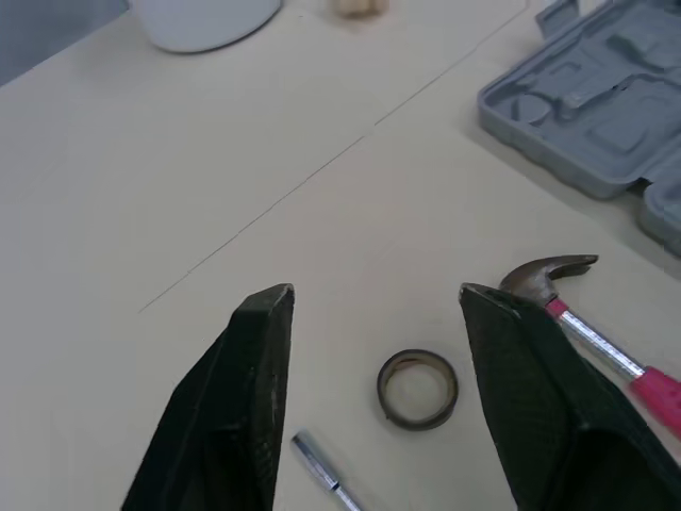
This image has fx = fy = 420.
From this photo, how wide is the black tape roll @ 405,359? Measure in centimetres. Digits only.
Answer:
4.1
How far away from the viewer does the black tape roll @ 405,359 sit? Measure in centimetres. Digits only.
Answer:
22.9
